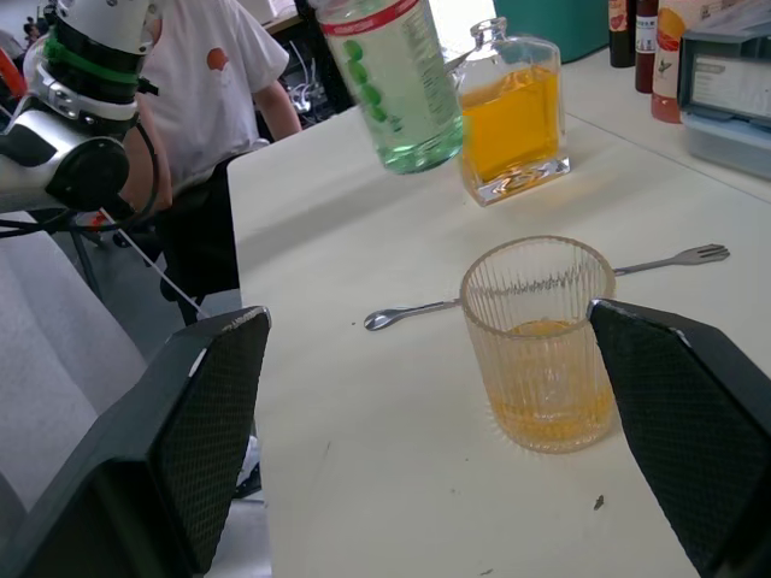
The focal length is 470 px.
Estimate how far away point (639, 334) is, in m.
0.083
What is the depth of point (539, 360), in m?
0.200
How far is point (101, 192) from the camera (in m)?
0.364
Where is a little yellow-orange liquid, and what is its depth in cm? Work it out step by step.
Position in the image: (510, 114)
Endpoints: (508, 73), (513, 170)
Size in pixels = √((513 - 508)² + (170 - 73)²) = 97 px
Actual size ≈ 7.8 cm
Depth = focal length × actual size / size in pixels = 470 × 7.8 / 97 = 37.8 cm
